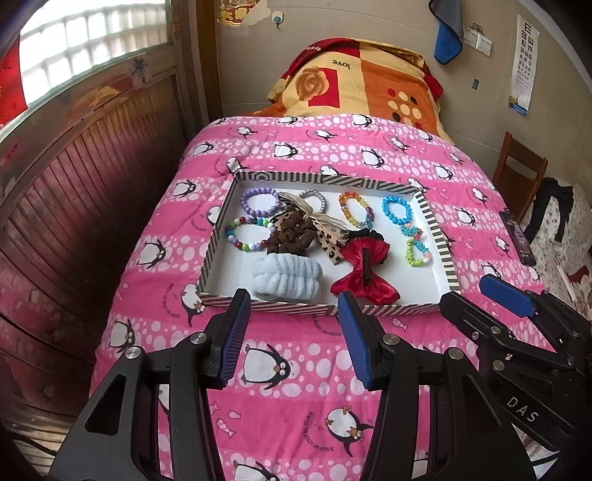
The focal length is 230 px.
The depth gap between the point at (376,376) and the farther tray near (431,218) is 10.2 inches.
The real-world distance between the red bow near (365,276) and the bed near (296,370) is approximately 5.2 inches.
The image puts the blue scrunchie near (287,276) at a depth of 9.3 inches.
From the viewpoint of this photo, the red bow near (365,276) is 10.0 inches away.
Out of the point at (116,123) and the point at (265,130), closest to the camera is the point at (116,123).
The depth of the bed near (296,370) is 8.6 inches.
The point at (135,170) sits 16.9 inches from the camera.
